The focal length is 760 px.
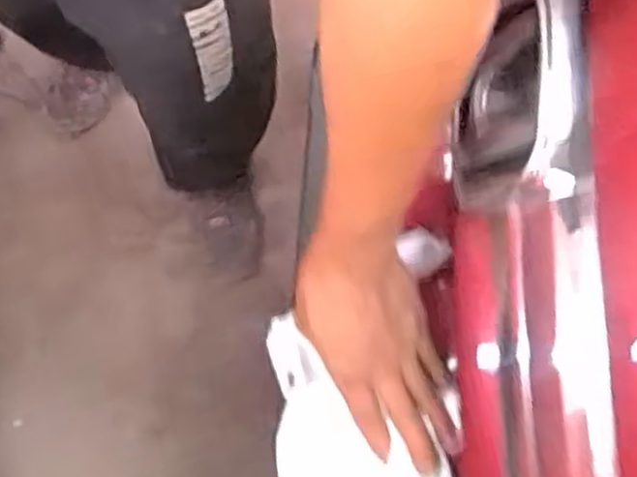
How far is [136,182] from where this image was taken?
125.0 cm

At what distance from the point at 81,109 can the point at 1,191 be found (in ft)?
0.606

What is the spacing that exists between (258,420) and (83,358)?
299mm

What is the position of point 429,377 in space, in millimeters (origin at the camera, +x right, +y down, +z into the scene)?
(81, 102, 568)

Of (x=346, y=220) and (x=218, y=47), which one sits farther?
(x=218, y=47)

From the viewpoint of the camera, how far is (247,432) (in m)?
1.178

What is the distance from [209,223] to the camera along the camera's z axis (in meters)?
1.220

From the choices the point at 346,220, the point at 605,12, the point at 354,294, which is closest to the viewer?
the point at 605,12

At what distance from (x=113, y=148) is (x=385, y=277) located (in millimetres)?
833

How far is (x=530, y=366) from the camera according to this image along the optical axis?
0.406 meters

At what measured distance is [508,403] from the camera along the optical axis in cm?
42.3

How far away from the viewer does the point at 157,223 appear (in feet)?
4.083

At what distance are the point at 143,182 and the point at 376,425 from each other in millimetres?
793

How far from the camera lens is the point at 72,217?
1.239 m

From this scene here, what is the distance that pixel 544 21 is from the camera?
409mm

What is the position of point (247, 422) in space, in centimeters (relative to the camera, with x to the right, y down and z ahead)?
(-11.0, 28.1, 118.0)

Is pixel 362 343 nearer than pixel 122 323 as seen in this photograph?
Yes

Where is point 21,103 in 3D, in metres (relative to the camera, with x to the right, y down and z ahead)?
(-0.484, -0.221, 1.222)

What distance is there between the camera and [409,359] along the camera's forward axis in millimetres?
556

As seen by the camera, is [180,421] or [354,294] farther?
[180,421]

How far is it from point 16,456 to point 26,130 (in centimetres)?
51.3

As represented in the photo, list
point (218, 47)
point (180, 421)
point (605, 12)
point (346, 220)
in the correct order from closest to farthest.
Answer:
1. point (605, 12)
2. point (346, 220)
3. point (218, 47)
4. point (180, 421)

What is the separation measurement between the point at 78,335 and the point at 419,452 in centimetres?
79.9
